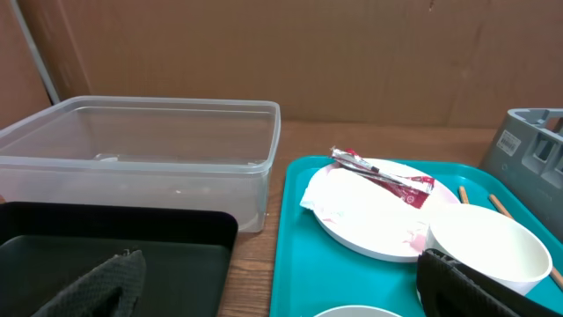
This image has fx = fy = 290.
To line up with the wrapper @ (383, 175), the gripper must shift right.
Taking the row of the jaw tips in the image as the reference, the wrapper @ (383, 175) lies above it.
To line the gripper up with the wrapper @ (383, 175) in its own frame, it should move 0.135 m to the right and 0.115 m down.
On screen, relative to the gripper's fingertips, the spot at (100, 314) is lower.
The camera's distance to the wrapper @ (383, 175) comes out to 0.381 m.
